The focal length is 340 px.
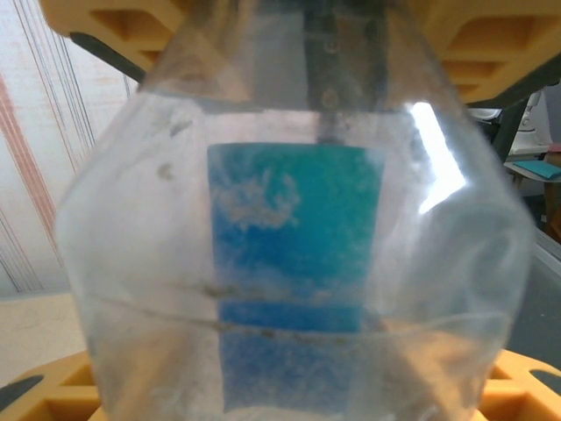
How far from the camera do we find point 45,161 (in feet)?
1.915

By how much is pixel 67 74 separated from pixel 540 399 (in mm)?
637

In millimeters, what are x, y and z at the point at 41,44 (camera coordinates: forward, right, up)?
(495, -345, 240)

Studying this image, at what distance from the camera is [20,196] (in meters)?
0.606

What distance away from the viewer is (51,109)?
0.543 metres

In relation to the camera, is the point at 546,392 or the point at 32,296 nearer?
the point at 546,392

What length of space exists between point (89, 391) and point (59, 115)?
0.613 metres

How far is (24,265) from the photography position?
0.682 m

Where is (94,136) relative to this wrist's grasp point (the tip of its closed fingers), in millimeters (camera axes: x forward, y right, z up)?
(482, -311, 156)

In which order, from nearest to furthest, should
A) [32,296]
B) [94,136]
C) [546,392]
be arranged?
[546,392], [94,136], [32,296]

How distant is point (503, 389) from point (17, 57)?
26.01 inches

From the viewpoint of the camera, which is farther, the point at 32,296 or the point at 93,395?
the point at 32,296

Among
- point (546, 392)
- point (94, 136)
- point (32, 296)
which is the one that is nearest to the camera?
point (546, 392)

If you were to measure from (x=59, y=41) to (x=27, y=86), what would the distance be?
8.9cm

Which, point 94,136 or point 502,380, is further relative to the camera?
point 94,136

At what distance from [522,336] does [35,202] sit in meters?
0.871

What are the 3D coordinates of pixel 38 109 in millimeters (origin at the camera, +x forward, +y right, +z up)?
(539, -381, 158)

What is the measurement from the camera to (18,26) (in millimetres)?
480

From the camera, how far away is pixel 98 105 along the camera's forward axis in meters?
0.552

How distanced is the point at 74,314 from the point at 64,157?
0.915 ft

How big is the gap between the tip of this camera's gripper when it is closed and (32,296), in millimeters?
733

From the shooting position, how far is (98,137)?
578mm

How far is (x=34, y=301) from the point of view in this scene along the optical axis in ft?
2.079

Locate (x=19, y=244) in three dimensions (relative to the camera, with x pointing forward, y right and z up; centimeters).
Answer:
(65.6, -49.9, -7.0)

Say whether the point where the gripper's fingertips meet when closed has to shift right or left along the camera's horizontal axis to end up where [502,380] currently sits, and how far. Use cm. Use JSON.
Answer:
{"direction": "right", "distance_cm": 3.9}

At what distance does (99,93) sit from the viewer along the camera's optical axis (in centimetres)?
54.3

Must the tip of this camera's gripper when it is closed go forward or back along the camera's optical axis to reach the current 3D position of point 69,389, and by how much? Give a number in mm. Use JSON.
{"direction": "back", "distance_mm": 34}
